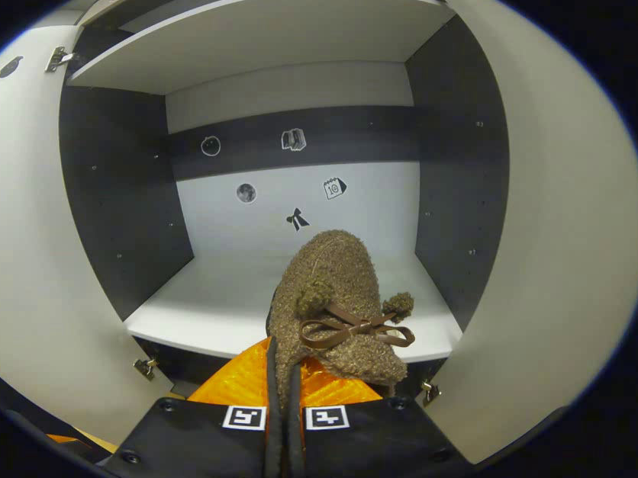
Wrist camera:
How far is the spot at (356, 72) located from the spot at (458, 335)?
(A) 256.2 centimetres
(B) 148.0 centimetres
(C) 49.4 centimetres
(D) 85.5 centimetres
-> C
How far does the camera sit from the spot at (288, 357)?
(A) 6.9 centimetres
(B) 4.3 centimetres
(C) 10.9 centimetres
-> C
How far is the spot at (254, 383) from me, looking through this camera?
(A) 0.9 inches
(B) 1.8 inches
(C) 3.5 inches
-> C
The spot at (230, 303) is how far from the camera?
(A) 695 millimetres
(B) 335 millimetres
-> B
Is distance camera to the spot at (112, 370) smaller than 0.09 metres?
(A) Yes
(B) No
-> B
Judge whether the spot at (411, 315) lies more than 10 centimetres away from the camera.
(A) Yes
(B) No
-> A
